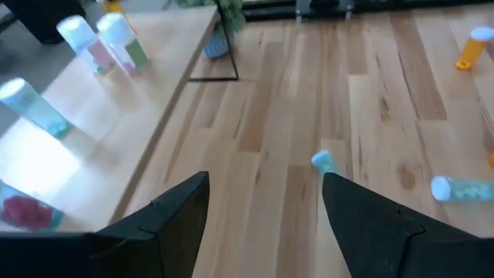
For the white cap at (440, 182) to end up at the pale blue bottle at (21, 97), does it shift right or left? left
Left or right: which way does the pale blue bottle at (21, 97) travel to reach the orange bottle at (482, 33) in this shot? right
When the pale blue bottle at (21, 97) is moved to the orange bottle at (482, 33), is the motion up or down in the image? up
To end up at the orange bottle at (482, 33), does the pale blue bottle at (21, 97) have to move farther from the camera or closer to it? farther
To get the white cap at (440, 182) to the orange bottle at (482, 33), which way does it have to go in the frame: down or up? up
